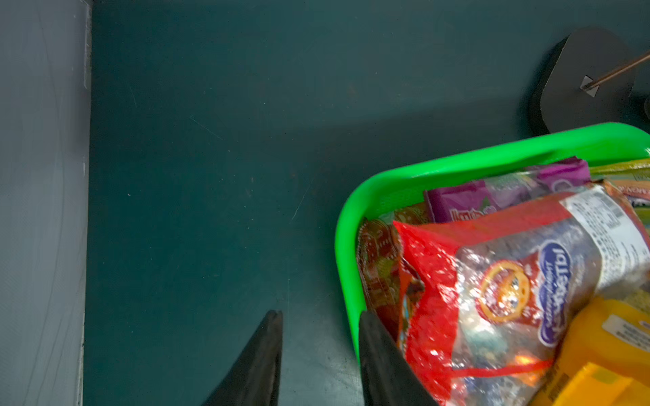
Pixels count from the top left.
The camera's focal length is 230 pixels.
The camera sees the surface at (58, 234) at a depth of 10.2 inches.
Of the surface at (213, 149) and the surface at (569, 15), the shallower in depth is the surface at (213, 149).
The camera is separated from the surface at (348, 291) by 7.4 inches.
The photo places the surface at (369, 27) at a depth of 13.5 inches.
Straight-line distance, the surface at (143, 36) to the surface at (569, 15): 26.5 inches.
